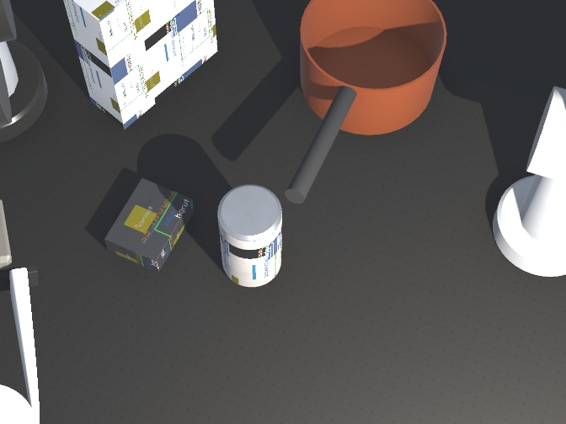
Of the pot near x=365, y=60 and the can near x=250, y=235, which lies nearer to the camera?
The can

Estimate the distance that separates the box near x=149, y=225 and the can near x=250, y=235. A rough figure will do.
159 mm

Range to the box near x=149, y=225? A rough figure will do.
1140 mm

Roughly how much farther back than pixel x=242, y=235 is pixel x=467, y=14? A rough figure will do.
291 mm

